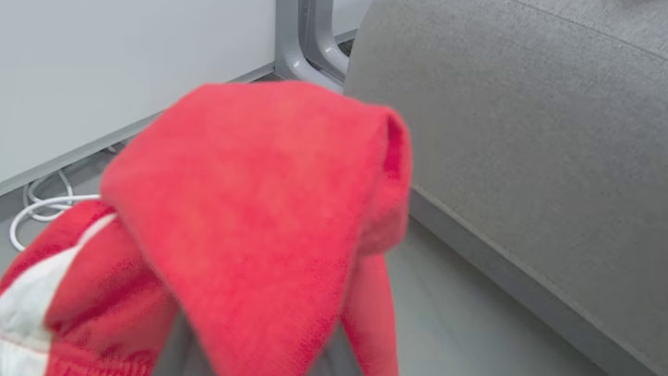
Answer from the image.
How far from the camera would you say the point at <469, 226> is? [centimeters] Leave out the unit.

49.9

Give the depth of the point at <492, 214> relative to the camera. [centimeters] Leave out the unit.

46.8

What's the camera depth reading for the point at <610, 58>? [centimeters] Leave out the unit.

35.5

Estimate depth: the point at <631, 331>. [centimeters] Leave out the unit.

40.8

